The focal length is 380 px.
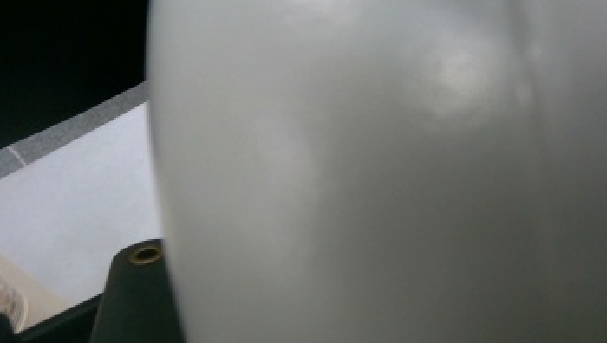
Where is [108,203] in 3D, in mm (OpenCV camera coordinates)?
(-197, 32, 394)

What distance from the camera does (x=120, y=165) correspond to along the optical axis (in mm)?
428

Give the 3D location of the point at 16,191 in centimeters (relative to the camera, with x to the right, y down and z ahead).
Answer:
(-29.8, 2.0, 40.9)

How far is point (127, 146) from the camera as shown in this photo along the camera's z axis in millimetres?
446

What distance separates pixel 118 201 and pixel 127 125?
0.385 feet

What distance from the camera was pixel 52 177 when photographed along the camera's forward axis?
1.373ft

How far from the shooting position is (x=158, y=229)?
0.37m

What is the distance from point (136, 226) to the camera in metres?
0.38

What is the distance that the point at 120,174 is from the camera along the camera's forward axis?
41.9cm

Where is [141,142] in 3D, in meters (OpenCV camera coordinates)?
(-0.188, -0.034, 0.450)

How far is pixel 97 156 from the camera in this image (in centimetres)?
43.7

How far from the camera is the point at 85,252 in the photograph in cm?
36.0

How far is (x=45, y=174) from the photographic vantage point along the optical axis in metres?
0.42
